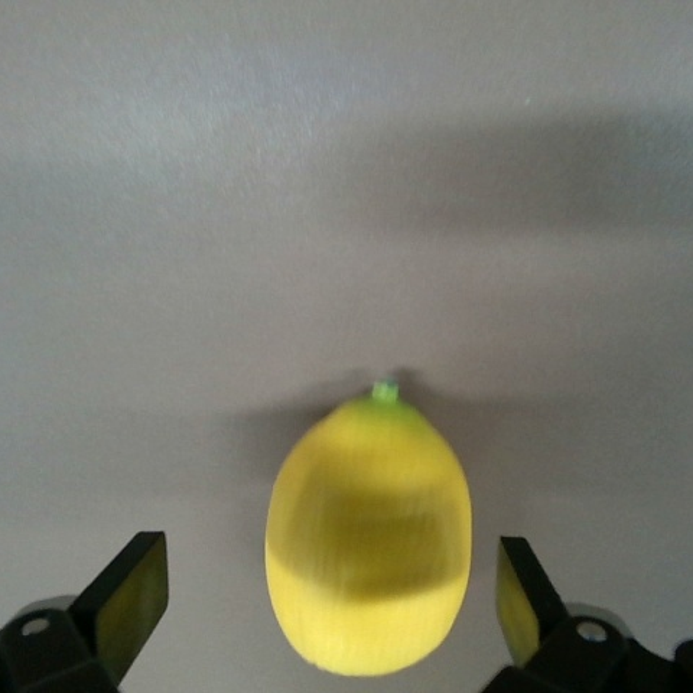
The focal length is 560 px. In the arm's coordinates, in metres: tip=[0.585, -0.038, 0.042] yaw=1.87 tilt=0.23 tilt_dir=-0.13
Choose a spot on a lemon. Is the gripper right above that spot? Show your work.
Lemon: pixel (368, 513)
Going straight down, the gripper lands at: (333, 564)
Gap right in the image ≈ 0.011 m
Gap up in the image ≈ 0.022 m
Image right, in the arm's axes = (cos(yaw), sin(yaw)) = (cos(1.87), sin(1.87)) = (-0.295, 0.956)
Image up, in the arm's axes = (-sin(yaw), cos(yaw)) = (-0.956, -0.295)
Move = gap right · image right + gap up · image up = 0.011 · (-0.295, 0.956) + 0.022 · (-0.956, -0.295) = (-0.024, 0.004) m
Goal = tip + move = (0.585, -0.038) + (-0.024, 0.004) = (0.561, -0.034) m
Length of the move = √((-0.024)² + 0.004²) = 0.024 m
Lined up (within 0.02 m)? 0.024 ≥ 0.02, so no
